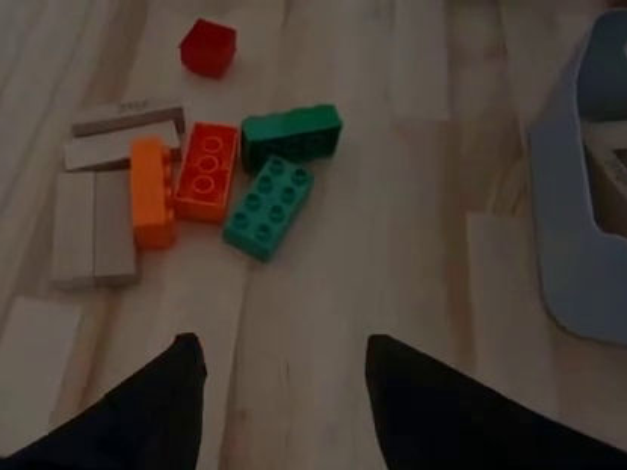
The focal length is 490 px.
To bring the plain tan wooden block located at <95, 153> to the green brick located at <263, 213>, should the robot move it toward the left or the right side of the image? -> right
Looking at the image, is the orange brick located at <153, 213> to the left or to the right of the gripper's fingertips? -> left
Will moving the gripper forward by 0.4 meters undershoot the orange brick located at <153, 213> at the fingertips? (yes/no) -> No
